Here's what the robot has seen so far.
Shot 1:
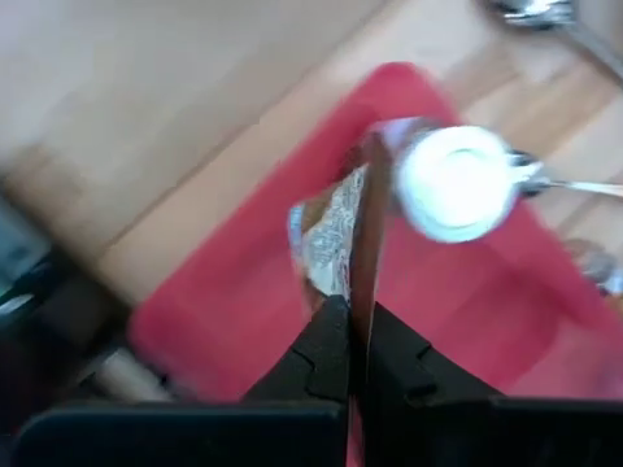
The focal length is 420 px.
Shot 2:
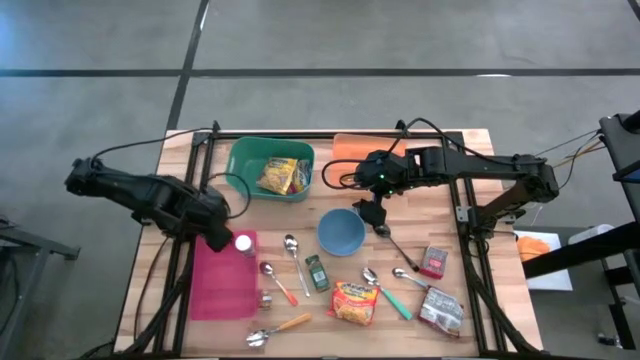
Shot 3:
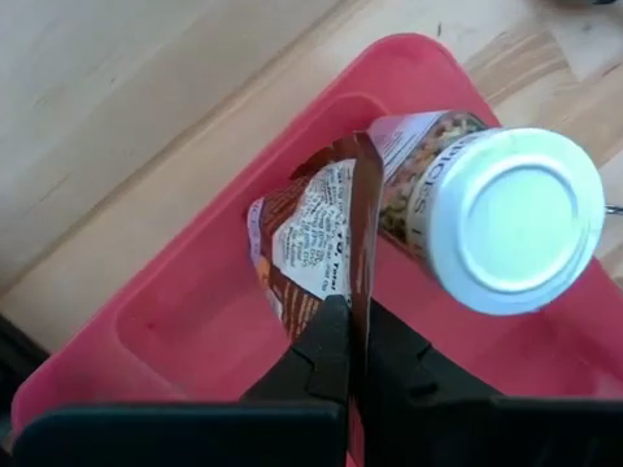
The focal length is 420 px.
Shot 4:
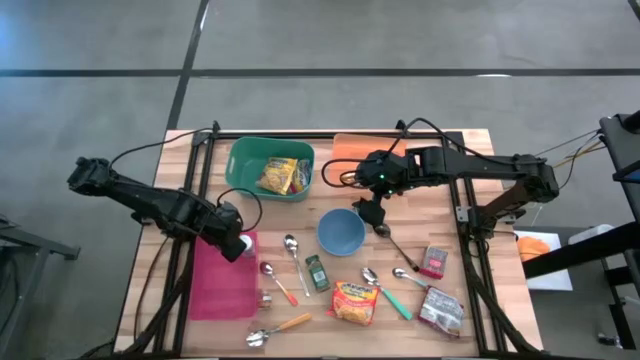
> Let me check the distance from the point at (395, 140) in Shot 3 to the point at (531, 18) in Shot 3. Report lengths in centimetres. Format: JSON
{"estimate_cm": 12.4}
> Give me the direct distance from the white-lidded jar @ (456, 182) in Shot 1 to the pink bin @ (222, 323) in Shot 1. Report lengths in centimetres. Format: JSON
{"estimate_cm": 18.1}
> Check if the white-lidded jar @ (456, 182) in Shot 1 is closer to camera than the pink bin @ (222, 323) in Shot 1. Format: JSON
{"estimate": true}
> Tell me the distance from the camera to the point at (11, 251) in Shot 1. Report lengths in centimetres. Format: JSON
{"estimate_cm": 22.3}
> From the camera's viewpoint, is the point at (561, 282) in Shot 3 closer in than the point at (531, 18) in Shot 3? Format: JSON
{"estimate": true}
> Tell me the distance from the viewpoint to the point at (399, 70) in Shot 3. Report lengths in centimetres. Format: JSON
{"estimate_cm": 19.0}
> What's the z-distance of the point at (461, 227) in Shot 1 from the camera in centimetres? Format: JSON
{"estimate_cm": 16.4}
